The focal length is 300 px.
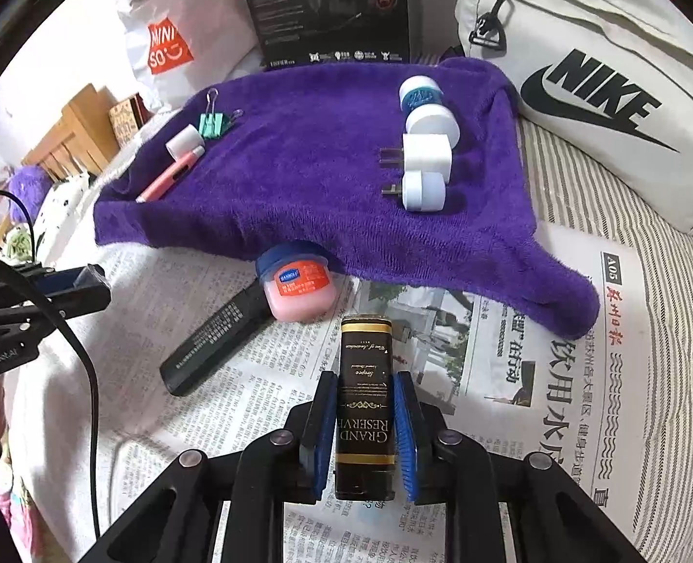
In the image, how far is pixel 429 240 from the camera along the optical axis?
12.0 cm

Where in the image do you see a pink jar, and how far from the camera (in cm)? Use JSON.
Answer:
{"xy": [296, 290], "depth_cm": 13.7}

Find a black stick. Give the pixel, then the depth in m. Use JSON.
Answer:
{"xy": [214, 343], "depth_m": 0.141}

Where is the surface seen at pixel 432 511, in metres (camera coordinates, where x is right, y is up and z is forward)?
(0.034, -0.094, 0.093)

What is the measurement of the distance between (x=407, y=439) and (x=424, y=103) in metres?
0.198

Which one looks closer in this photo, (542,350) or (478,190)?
(542,350)

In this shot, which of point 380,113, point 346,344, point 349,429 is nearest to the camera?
point 349,429

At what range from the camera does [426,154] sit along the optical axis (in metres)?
0.159

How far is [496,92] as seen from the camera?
18.4 cm

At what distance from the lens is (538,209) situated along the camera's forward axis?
0.164m

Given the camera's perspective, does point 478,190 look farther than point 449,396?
Yes

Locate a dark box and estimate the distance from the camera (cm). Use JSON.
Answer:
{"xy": [363, 401], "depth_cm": 10.7}

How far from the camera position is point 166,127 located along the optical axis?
25.5 cm

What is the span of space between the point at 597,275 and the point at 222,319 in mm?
211

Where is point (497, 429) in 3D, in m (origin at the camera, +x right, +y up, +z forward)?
(0.066, -0.064, 0.107)

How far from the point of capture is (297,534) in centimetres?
9.4

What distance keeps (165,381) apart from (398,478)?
4.99 inches

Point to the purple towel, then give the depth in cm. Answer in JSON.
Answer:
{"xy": [311, 168], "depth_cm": 20.4}

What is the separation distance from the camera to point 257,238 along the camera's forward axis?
0.155m

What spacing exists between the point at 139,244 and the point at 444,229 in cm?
23.9

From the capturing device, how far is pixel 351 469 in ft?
0.313
